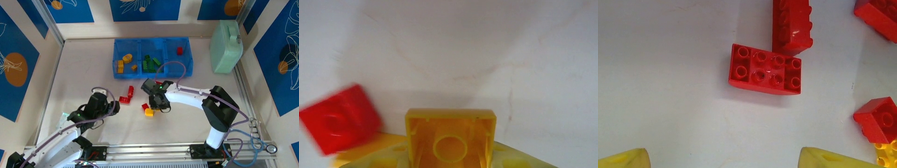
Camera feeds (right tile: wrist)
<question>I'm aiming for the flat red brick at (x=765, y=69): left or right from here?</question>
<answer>right</answer>
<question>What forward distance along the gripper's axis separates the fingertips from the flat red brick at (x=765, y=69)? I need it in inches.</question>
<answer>3.6 inches</answer>
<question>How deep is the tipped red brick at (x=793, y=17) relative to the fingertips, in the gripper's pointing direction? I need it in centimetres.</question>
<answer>11.7 centimetres</answer>
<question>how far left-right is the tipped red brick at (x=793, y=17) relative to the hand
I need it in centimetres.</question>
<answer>5.9 centimetres to the right</answer>
